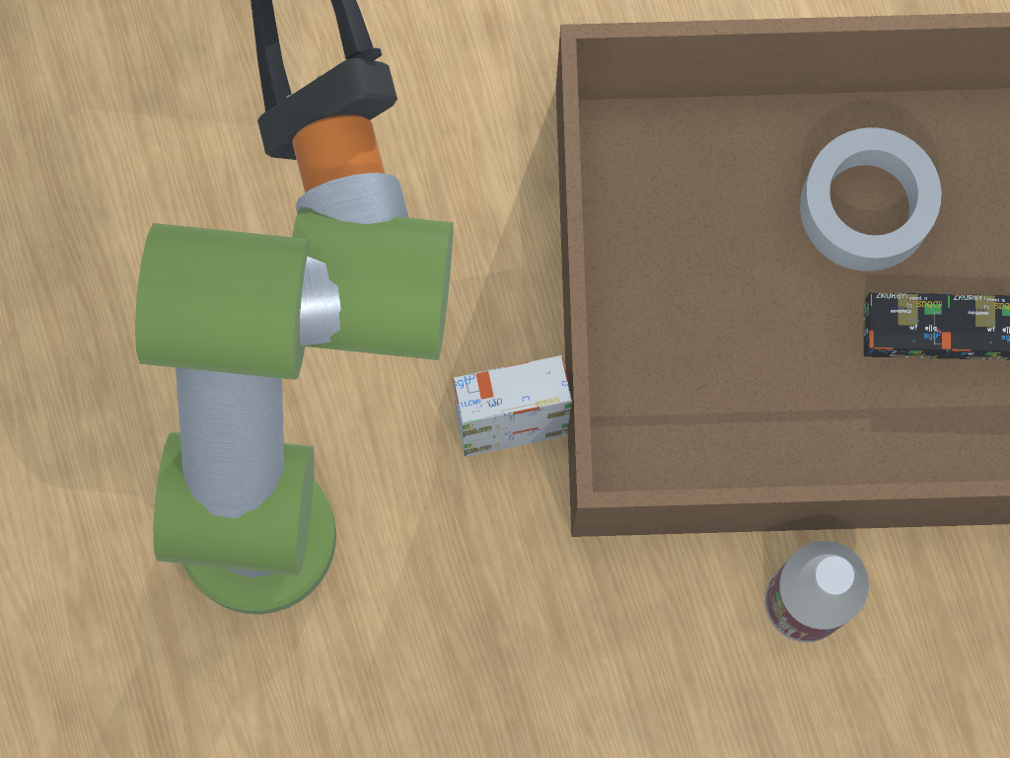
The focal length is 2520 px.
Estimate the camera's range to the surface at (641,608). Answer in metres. approx. 2.15 m
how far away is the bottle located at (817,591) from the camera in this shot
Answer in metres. approx. 1.98 m
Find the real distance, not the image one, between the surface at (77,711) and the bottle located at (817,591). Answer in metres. approx. 0.63 m
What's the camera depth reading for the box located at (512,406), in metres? approx. 2.01 m
